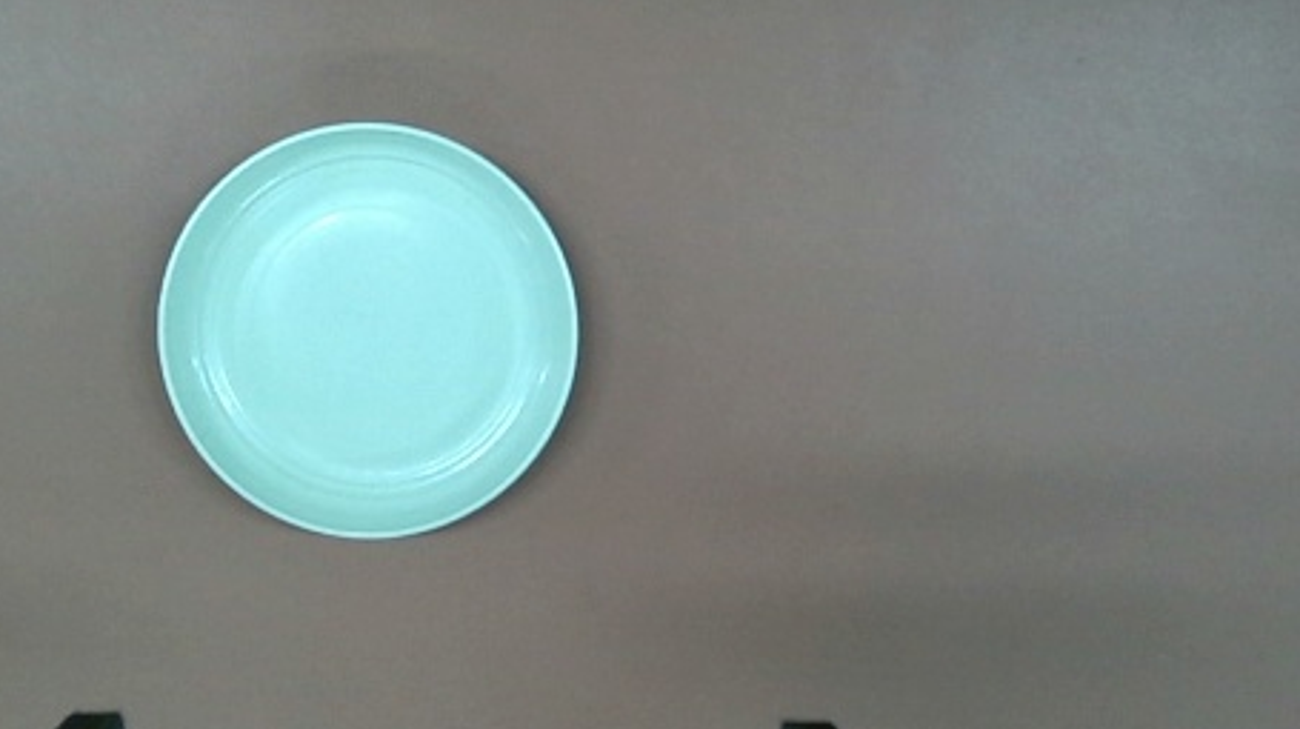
the pale green plate - width:
19.8 centimetres
